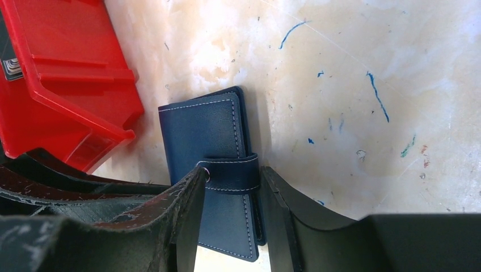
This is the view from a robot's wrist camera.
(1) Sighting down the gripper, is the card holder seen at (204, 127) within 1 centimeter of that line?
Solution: no
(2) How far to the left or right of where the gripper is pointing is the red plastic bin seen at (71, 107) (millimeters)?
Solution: left 111 millimeters
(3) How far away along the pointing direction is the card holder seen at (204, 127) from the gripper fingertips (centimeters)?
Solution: 2.8 centimeters
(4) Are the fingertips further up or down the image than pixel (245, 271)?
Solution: up
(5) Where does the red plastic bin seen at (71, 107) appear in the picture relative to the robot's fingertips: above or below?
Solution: above
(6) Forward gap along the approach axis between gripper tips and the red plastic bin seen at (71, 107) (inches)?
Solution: 1.6 inches
